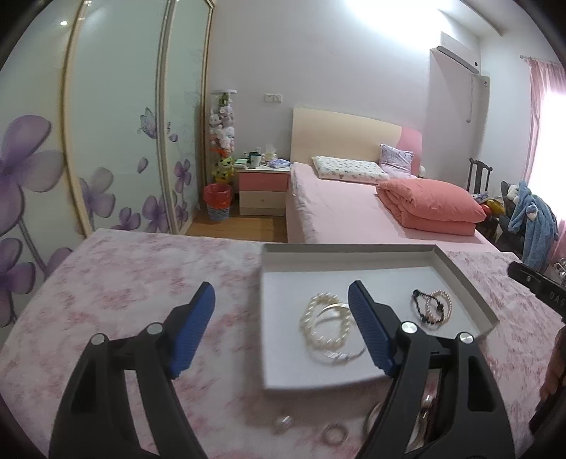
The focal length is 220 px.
distance camera the surface at (202, 67)
Approx. 1.54 meters.
distance camera the surface at (214, 49)
Approx. 1.51 meters.
distance camera the surface at (303, 114)
Approx. 1.86 meters.
distance camera the surface at (300, 46)
Approx. 1.54 meters.
distance camera the surface at (429, 239)
Approx. 1.05 meters.
